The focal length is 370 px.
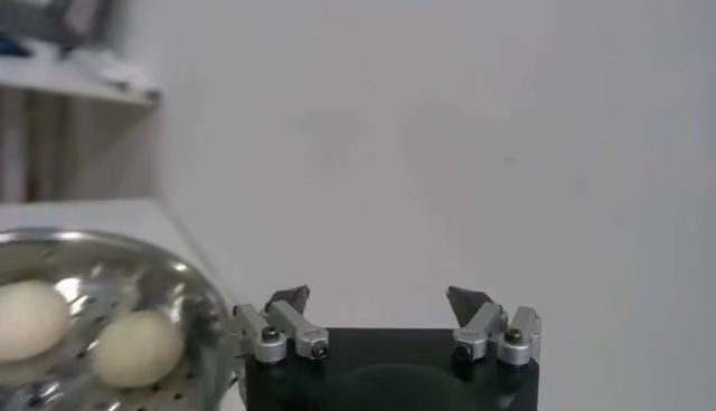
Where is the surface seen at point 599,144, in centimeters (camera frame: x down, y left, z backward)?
(-5.3, -19.9, -30.6)

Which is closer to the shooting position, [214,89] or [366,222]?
[366,222]

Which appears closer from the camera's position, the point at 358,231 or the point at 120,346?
the point at 120,346

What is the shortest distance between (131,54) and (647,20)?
3.438 ft

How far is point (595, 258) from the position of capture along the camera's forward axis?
31.0cm

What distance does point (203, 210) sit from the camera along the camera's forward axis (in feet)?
2.458

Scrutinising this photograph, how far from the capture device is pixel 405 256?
0.438 meters

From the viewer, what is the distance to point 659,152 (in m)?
0.280

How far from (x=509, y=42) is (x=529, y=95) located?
0.056 metres

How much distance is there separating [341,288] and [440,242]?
6.78 inches

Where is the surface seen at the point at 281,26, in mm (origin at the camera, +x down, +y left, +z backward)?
(-281, 125, -566)

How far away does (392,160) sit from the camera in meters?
0.440

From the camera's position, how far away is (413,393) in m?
0.122

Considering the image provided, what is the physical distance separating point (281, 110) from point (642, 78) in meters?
0.456

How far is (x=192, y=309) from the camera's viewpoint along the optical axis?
1.211ft

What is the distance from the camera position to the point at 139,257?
1.299ft

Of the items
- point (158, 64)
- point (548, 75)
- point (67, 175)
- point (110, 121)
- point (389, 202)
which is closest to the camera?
point (548, 75)

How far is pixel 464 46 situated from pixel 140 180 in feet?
2.861

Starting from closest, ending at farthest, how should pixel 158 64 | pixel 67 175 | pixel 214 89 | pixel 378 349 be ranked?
pixel 378 349 < pixel 214 89 < pixel 158 64 < pixel 67 175

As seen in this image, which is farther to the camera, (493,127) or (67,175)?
(67,175)

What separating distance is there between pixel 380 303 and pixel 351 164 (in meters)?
0.183

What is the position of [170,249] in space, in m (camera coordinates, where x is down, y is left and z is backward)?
(0.086, 0.387, -0.736)

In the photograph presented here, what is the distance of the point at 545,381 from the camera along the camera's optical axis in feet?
1.127
